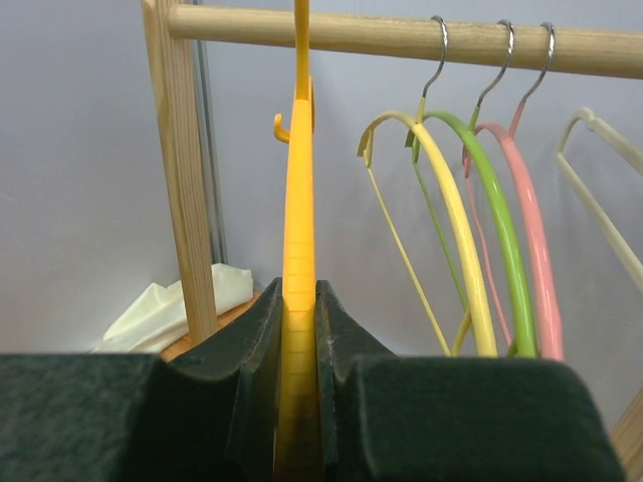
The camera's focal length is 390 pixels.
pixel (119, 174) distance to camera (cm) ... 69
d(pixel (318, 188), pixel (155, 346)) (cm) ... 42
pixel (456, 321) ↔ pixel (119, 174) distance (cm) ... 64
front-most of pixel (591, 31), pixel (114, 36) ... pixel (591, 31)
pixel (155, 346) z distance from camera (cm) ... 72
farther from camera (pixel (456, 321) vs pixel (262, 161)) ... pixel (262, 161)
